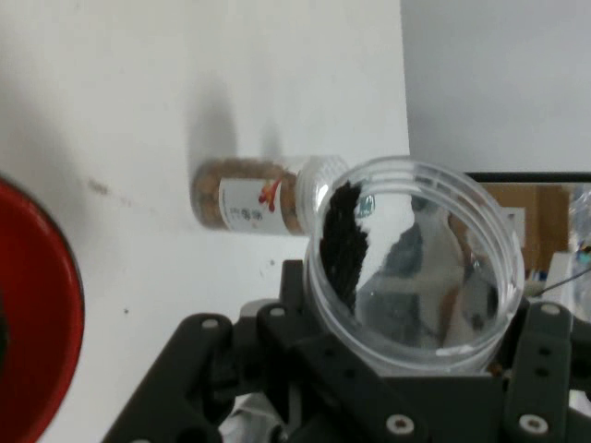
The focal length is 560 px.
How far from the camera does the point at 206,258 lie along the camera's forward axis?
47.5 centimetres

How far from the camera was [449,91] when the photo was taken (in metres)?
1.125

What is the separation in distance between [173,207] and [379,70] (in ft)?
1.380

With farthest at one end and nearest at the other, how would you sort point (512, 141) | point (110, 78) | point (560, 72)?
point (512, 141)
point (560, 72)
point (110, 78)

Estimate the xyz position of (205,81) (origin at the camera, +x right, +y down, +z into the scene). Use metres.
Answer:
(-0.075, -0.115, 0.463)

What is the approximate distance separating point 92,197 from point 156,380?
0.288 meters

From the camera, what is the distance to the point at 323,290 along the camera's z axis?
164 mm

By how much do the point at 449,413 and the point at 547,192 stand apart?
50.09 inches

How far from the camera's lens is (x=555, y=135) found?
1081 millimetres

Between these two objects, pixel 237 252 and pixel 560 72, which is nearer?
pixel 237 252

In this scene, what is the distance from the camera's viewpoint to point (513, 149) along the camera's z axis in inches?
44.67

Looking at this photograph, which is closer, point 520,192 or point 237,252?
point 237,252

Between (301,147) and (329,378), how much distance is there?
1.642ft

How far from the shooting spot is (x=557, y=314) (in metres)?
0.148

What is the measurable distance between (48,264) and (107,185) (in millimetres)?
103

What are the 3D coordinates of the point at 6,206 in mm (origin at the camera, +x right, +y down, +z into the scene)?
(-140, -7, 273)

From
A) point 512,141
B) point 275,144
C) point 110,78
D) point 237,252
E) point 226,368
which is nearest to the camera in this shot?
point 226,368

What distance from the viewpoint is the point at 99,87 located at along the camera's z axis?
37.7cm

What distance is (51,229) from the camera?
28.6cm

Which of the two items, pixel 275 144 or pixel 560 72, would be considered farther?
pixel 560 72

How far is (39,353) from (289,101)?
0.356 metres

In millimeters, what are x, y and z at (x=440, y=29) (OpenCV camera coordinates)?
(273, -363, 1062)

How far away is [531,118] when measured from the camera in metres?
1.084
